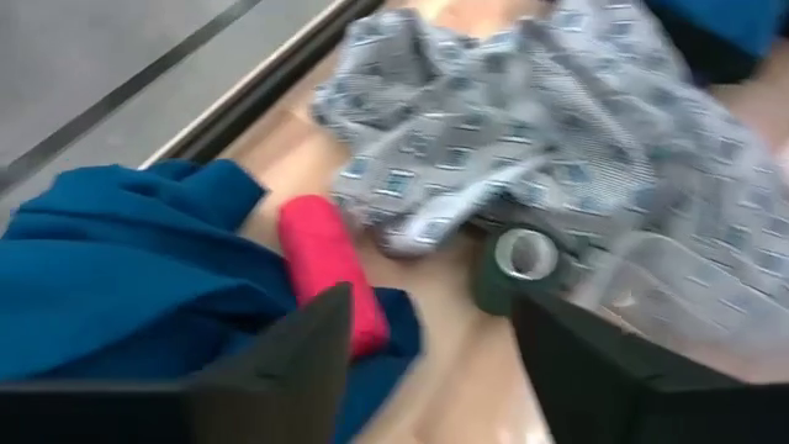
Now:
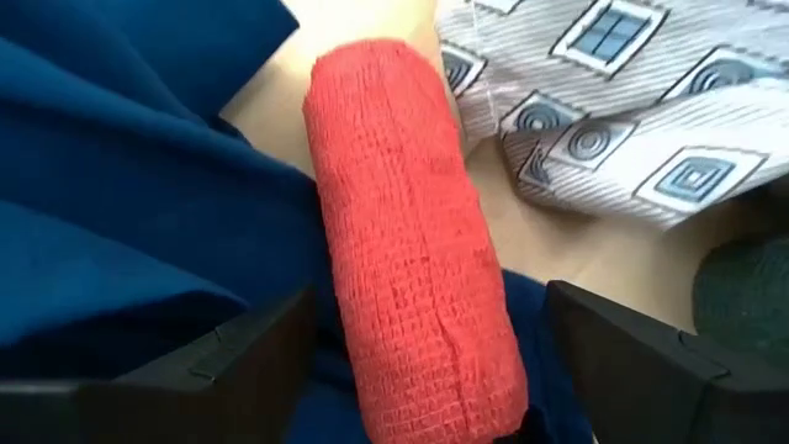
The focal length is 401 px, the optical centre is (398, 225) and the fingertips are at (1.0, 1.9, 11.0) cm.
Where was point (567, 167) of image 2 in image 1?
[394, 235]
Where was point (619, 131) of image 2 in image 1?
[410, 218]
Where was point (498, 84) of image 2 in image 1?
[360, 206]
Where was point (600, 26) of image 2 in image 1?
[394, 180]
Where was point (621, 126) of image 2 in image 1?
[410, 215]
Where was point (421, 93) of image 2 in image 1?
[324, 214]
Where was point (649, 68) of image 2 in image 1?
[413, 192]
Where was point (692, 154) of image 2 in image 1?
[431, 221]
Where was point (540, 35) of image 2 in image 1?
[372, 186]
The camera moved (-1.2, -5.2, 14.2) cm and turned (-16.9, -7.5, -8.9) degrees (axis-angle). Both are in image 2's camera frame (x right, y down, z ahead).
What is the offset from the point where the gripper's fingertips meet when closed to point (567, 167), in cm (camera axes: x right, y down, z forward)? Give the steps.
Match in image 1: (394, 235)
Lens distortion: small
Corrected for the turn = (394, 235) rotated by (16.9, 7.5, 8.9) degrees = (456, 117)
Disparity in x = 456 - 567 = -111 px
Pixels from centre = 456 - 398 = 58 px
Depth = (focal length * move right - pixels from centre * move ahead) / disparity = (401 * (-1.2) - 58 * 14.2) / (-111) = (-481.2 - 823.6) / (-111) = -1304.8 / (-111) = 11.8 cm
Right of the camera = (x - centre x) * depth / focal length = (567 - 398) * 11.8 / 401 = 5.0 cm
Down from the camera = (y - centre y) * depth / focal length = (167 - 225) * 11.8 / 401 = -1.7 cm
From the fingertips = (right, down, depth) - fingertips = (5.0, -1.7, 11.8) - (1.0, 1.9, 11.0) = (4.0, -3.6, 0.8) cm
Would closing now pinch that exact spot? no
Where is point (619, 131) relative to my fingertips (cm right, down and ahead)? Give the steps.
Match in image 1: (410, 218)
Lens distortion: small
Corrected for the turn = (410, 218) rotated by (16.9, 7.5, 8.9) degrees = (476, 101)
Disparity in x = 476 - 619 = -143 px
Pixels from centre = 476 - 398 = 78 px
Depth = (focal length * move right - pixels from centre * move ahead) / disparity = (401 * (-1.2) - 78 * 14.2) / (-143) = (-481.2 - 1107.6) / (-143) = -1588.8 / (-143) = 11.1 cm
Right of the camera = (x - centre x) * depth / focal length = (619 - 398) * 11.1 / 401 = 6.1 cm
Down from the camera = (y - centre y) * depth / focal length = (131 - 225) * 11.1 / 401 = -2.6 cm
From the fingertips = (right, down, depth) - fingertips = (6.1, -2.6, 11.1) - (1.0, 1.9, 11.0) = (5.1, -4.5, 0.1) cm
Would closing now pinch that exact spot? no
